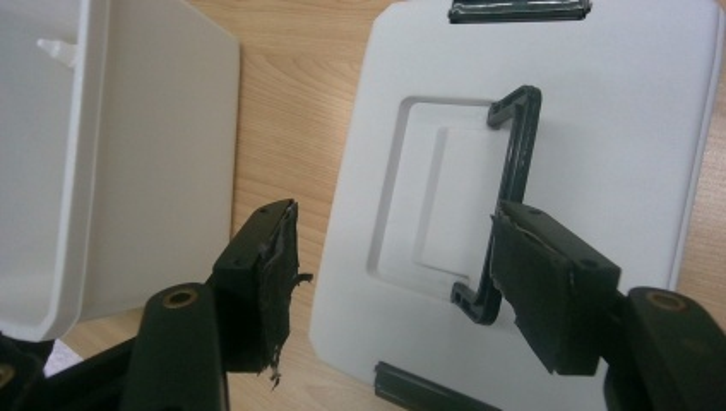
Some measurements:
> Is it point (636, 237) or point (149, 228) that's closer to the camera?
Point (636, 237).
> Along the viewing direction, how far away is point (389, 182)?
About 22.4 centimeters.
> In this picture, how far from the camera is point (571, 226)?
About 17.9 centimeters.
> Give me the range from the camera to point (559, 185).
About 18.3 centimeters.
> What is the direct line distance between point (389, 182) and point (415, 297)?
About 6.8 centimeters.
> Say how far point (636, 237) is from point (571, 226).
About 2.7 centimeters.
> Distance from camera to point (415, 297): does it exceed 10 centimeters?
Yes.
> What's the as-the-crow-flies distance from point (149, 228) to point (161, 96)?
About 8.5 centimeters.
